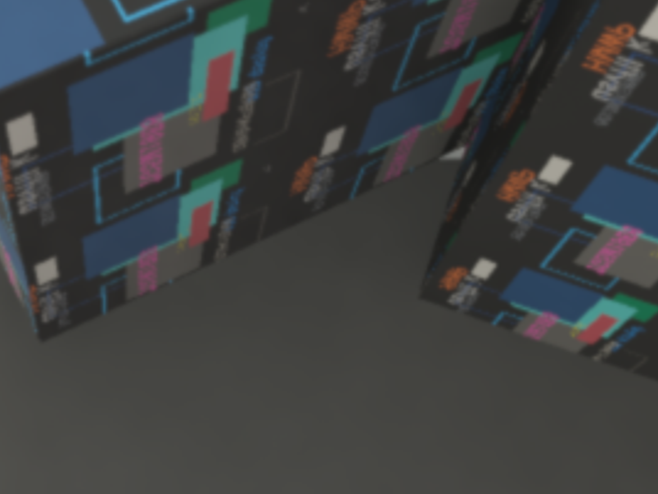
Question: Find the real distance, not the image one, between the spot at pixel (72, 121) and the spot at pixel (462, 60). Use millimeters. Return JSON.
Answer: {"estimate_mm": 151}

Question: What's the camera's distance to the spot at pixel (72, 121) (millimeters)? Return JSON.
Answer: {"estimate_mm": 333}

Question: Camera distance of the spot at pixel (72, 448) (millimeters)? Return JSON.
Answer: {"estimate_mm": 470}

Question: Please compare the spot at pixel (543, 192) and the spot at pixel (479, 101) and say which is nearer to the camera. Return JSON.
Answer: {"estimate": "spot at pixel (543, 192)"}

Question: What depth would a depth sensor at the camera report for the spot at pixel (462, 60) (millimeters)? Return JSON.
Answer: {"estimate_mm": 439}

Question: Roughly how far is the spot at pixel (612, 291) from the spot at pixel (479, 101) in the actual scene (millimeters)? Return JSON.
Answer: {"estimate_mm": 84}

